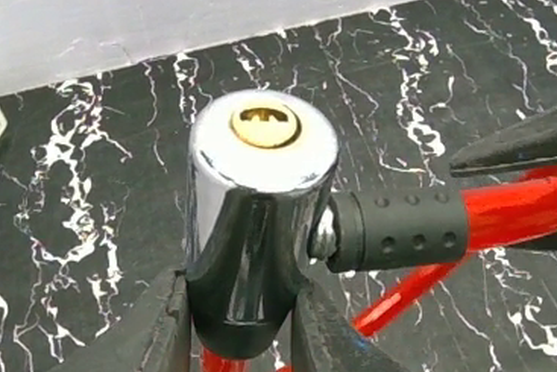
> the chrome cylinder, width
Around 2.2 cm, I'd say.
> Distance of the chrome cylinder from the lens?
Depth: 10.7 cm.
